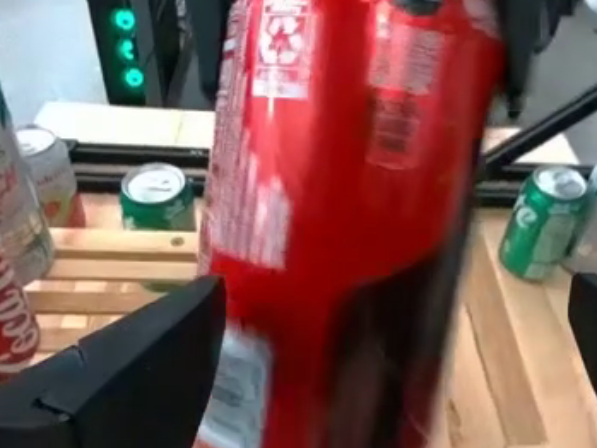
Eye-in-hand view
**Question:** Compute the norm of the vector from the spot at pixel (x=591, y=29) to the spot at pixel (x=81, y=43).
A: 2784 millimeters
B: 1816 millimeters
**Answer:** A

**Question:** Tell me the distance from the viewpoint to the spot at pixel (x=449, y=98).
A: 69 millimeters
B: 116 millimeters
**Answer:** B

**Question:** How far off is the spot at pixel (x=93, y=180) from whoever took this picture?
A: 444 millimeters
B: 1620 millimeters
C: 1052 millimeters
D: 684 millimeters
**Answer:** D

**Question:** Depth to the spot at pixel (x=591, y=29), please.
A: 6967 millimeters
B: 4641 millimeters
C: 3092 millimeters
D: 10458 millimeters
**Answer:** C

**Question:** Of the two, the spot at pixel (x=433, y=371) and the spot at pixel (x=81, y=43), which one is farther back?
A: the spot at pixel (x=81, y=43)
B: the spot at pixel (x=433, y=371)
**Answer:** A

